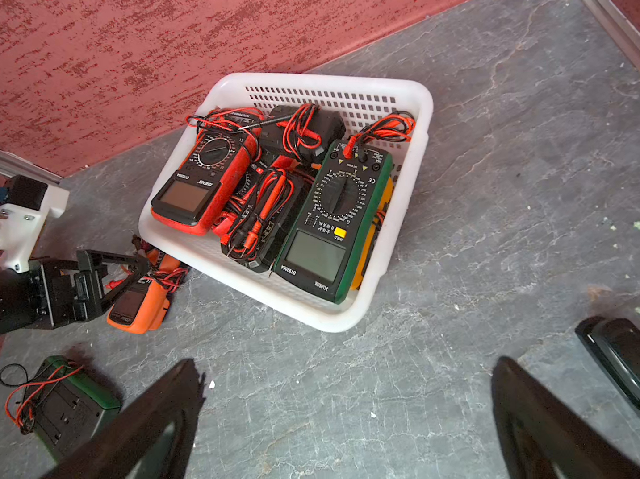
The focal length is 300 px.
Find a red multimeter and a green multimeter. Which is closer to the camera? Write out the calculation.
Red multimeter: at (189, 203), depth ≈ 37.9 cm
Green multimeter: at (320, 257), depth ≈ 32.5 cm
Compare the depths: 32.5 < 37.9
Closer: green multimeter
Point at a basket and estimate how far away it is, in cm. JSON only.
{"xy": [365, 98], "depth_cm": 37.5}
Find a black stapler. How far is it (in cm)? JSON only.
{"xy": [627, 357], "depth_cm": 23.4}
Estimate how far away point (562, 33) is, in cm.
41.1
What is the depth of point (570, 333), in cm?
28.8
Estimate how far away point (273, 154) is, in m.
0.445
